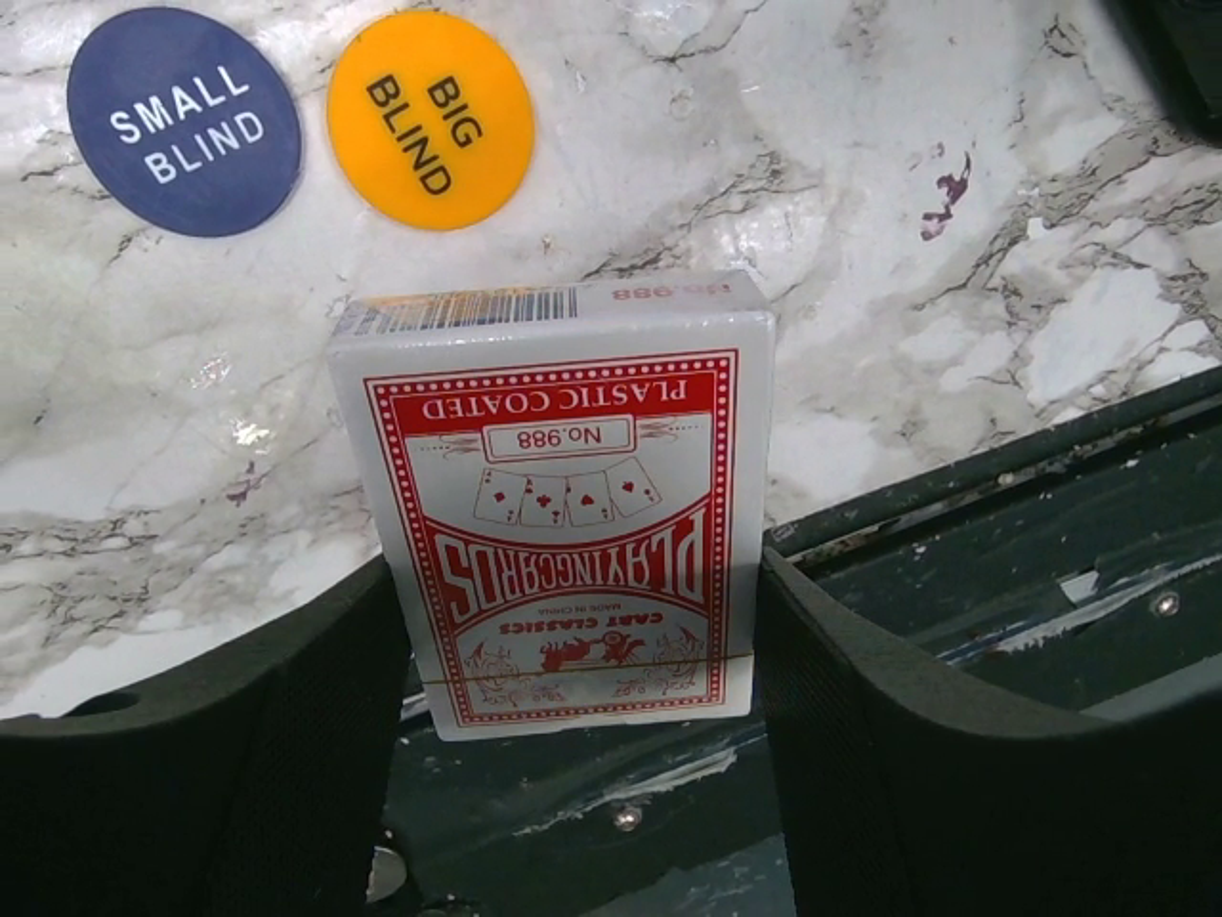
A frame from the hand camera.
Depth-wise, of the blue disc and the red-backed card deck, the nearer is the red-backed card deck.
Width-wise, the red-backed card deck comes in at 6.4 cm.
